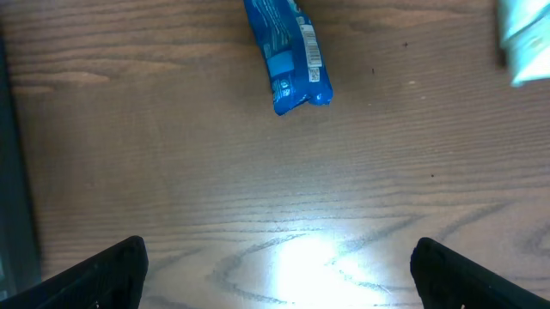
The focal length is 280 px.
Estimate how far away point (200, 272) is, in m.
0.286
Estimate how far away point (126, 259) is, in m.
0.088
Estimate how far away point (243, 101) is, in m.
0.271
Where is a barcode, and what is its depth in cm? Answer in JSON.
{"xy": [308, 33], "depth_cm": 23.2}
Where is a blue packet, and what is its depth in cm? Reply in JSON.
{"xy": [281, 26], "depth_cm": 23.2}
